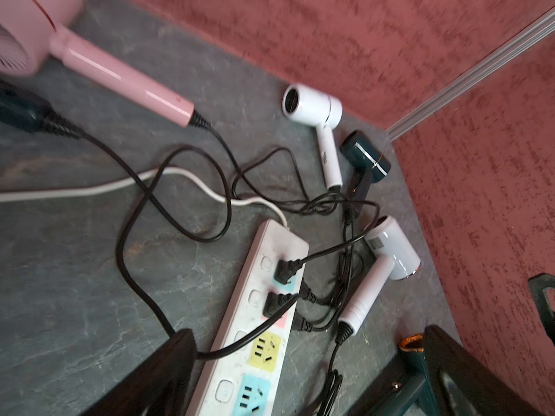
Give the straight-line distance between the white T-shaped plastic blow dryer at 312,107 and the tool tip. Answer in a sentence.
The white T-shaped plastic blow dryer at 312,107 is located 17.0 inches from the end effector's fingertips.

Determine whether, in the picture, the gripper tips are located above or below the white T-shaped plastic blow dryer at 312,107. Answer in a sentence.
In the picture, the gripper tips are below the white T-shaped plastic blow dryer at 312,107.

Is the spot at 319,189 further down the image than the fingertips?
No.

